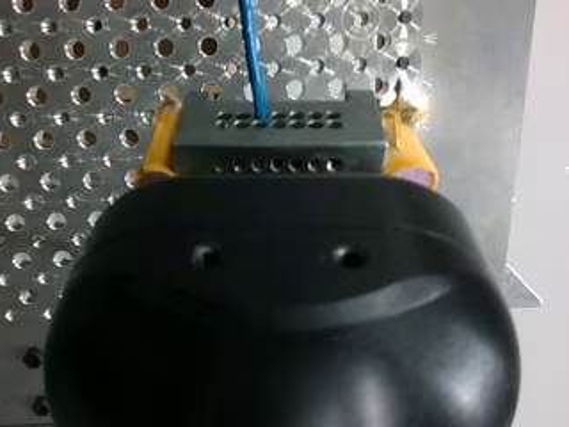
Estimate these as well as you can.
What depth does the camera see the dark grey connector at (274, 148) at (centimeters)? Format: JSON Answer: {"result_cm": 11.8}
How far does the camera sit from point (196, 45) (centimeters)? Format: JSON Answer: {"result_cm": 24.5}
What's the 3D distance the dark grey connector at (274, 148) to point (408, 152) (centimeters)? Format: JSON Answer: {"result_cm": 3.3}
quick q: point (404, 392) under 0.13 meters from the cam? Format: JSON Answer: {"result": true}
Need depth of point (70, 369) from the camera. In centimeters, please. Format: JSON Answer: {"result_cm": 7.6}
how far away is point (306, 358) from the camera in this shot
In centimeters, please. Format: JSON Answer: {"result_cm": 6.6}
